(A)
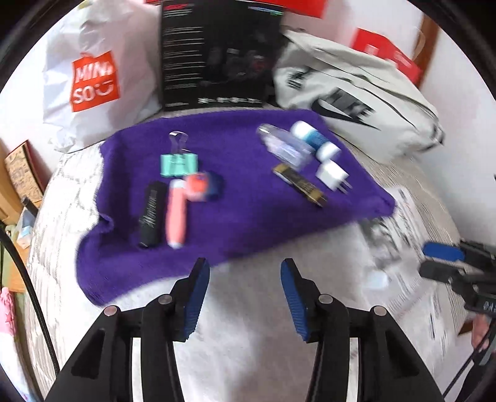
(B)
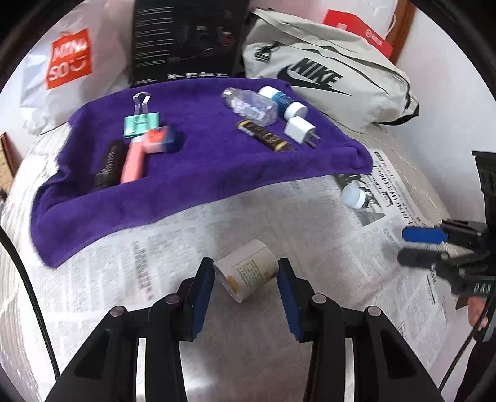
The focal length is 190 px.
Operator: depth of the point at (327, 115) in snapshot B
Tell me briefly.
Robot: Close to 33.4 centimeters.
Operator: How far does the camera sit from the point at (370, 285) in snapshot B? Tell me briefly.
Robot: Looks like 14.1 centimeters.
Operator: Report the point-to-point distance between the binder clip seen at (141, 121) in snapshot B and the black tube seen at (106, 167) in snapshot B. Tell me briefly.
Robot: Around 7.5 centimeters.
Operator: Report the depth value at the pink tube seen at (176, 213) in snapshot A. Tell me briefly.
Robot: The depth is 17.9 centimeters.
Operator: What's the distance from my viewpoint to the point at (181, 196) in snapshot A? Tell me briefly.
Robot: It's 19.1 centimeters away.
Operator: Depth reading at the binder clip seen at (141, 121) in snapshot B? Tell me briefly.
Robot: It's roughly 18.1 centimeters from the lens.
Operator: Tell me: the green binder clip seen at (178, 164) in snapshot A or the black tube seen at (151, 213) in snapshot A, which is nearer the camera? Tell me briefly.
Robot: The nearer one is the black tube.
